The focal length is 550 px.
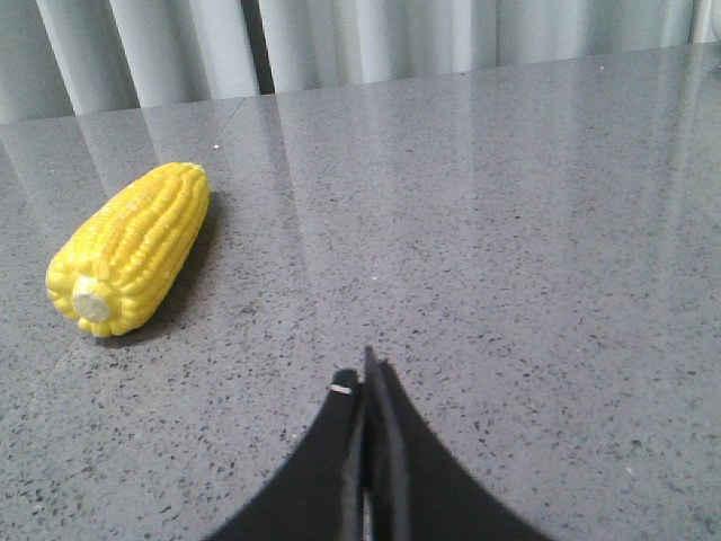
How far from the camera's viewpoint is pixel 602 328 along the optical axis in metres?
0.24

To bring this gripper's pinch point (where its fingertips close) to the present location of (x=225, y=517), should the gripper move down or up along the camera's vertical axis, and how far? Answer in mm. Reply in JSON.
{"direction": "down", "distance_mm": 51}

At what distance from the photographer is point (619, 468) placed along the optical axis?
0.585ft

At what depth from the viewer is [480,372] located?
0.22 m

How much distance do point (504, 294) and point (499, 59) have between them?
1.766 feet

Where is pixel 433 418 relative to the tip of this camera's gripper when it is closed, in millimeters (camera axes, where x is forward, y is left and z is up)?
(88, -25, -27)

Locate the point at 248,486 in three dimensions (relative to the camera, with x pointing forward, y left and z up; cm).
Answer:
(18.8, 3.7, -7.7)

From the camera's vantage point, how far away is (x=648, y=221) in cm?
31.5

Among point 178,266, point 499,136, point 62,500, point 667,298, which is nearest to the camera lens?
point 62,500

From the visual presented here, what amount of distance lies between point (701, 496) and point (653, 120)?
0.38 m

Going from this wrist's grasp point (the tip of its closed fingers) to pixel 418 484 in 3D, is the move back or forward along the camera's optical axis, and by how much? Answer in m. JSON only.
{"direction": "back", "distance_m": 0.044}

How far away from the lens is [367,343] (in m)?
0.25

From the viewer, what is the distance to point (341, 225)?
35.4 centimetres

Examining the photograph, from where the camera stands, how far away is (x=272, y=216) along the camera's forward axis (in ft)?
1.24

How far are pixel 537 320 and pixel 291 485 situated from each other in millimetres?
196

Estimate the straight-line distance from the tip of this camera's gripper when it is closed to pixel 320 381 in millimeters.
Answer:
115

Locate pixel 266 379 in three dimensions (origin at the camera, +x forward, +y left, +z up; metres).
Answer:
(0.234, 0.038, -0.051)

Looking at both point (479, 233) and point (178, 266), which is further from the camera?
point (479, 233)

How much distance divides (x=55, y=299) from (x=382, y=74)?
54.1cm

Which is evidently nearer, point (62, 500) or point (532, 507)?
point (532, 507)

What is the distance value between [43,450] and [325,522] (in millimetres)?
193

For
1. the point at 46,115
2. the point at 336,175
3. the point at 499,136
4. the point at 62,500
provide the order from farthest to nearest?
1. the point at 46,115
2. the point at 499,136
3. the point at 336,175
4. the point at 62,500

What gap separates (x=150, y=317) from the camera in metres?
0.28

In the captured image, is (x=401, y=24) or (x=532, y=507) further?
(x=401, y=24)

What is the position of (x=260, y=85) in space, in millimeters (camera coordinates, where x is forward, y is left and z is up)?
(734, 127, 227)

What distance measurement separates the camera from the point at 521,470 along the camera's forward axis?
182mm

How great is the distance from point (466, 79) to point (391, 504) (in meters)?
0.65
